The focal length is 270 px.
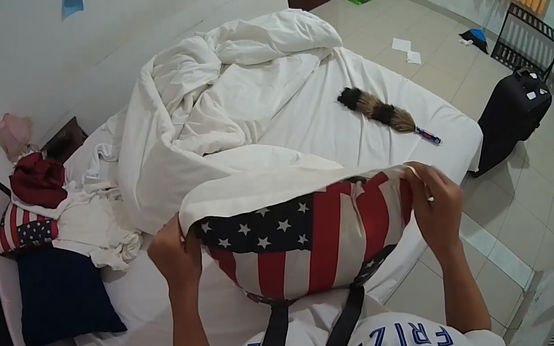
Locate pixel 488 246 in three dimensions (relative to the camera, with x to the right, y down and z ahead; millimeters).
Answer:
(1248, 465, 1226)

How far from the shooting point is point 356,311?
0.35 metres

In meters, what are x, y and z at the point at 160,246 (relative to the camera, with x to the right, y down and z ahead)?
(-0.163, 0.106, 0.351)

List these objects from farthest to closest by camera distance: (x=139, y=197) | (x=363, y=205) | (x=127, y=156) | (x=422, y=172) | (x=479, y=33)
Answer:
(x=479, y=33) → (x=127, y=156) → (x=139, y=197) → (x=363, y=205) → (x=422, y=172)

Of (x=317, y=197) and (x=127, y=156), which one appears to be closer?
(x=317, y=197)

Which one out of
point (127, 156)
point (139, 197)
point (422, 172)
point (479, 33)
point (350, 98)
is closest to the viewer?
point (422, 172)

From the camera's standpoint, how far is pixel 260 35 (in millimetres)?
1168

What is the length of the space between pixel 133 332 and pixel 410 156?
117.9 cm

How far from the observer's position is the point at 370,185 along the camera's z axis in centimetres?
38.1

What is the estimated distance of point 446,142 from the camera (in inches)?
36.99

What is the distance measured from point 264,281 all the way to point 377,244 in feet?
0.62

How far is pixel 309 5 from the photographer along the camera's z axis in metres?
2.57

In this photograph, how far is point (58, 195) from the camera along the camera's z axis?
931 millimetres

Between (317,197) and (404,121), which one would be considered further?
(404,121)

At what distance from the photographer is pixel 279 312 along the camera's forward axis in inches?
13.17

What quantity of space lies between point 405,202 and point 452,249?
102 mm

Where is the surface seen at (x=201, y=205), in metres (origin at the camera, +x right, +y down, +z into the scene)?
(-0.102, 0.044, 0.358)

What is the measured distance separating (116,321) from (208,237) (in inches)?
29.04

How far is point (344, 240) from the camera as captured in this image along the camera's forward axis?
369mm

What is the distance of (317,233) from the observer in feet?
1.25

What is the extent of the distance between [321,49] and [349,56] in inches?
5.91

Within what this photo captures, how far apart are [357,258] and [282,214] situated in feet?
0.43
